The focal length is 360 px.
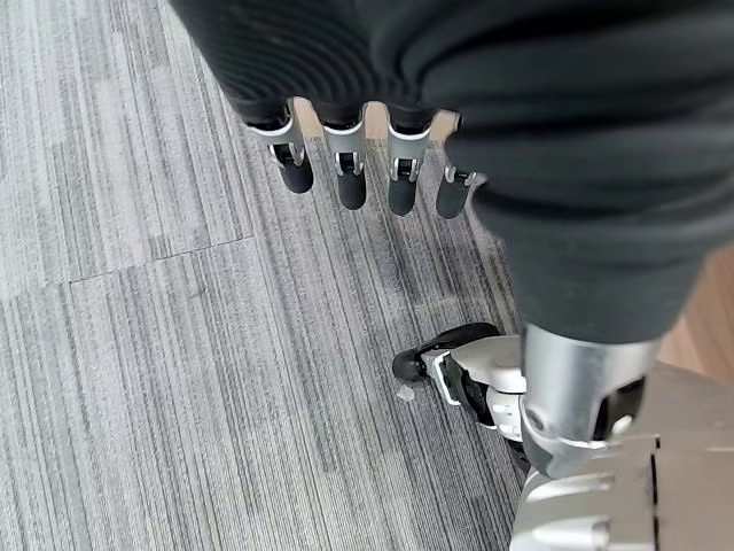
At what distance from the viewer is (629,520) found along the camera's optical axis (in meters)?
0.120

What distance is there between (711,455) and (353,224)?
0.534 metres

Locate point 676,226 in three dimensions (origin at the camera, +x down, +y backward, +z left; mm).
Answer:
(-9, -48, -40)

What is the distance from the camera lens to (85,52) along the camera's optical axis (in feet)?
2.085

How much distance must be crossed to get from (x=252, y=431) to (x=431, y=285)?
0.366 meters

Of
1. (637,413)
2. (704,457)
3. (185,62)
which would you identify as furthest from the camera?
(185,62)

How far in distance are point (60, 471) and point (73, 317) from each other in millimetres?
233

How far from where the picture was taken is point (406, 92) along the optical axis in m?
0.070

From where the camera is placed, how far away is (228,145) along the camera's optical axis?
620 mm

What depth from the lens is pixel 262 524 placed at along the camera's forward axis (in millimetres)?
539

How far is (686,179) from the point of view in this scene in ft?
0.148

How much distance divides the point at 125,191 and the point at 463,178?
2.152 feet

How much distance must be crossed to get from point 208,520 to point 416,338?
0.418 metres

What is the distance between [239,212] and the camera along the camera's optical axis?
1.983 feet

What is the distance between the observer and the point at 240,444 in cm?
55.5

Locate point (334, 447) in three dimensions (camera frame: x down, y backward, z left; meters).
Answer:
(0.233, -0.559, 0.065)

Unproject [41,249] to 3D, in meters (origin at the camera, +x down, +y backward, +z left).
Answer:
(-0.077, -0.584, 0.545)

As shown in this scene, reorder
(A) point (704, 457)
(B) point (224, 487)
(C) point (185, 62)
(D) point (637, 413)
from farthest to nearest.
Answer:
1. (C) point (185, 62)
2. (B) point (224, 487)
3. (A) point (704, 457)
4. (D) point (637, 413)

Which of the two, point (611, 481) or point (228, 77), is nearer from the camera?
point (228, 77)

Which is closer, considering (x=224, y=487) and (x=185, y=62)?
(x=224, y=487)

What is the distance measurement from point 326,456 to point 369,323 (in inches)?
8.51

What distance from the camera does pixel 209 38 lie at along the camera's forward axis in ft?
0.222

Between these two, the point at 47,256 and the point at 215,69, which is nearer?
the point at 215,69
